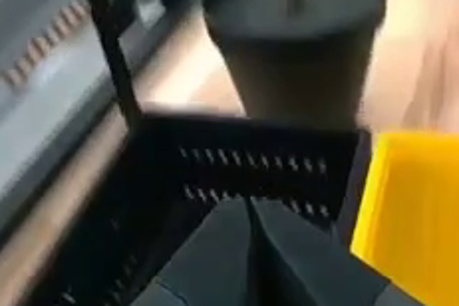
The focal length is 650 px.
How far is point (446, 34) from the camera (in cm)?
50.2
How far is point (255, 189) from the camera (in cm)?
30.5
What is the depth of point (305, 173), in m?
0.291
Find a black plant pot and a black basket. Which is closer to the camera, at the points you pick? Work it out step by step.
Black plant pot: pixel (299, 56), depth: about 38.0 cm
Black basket: pixel (197, 159), depth: about 30.9 cm
Depths: 30.9 < 38.0
Answer: black basket
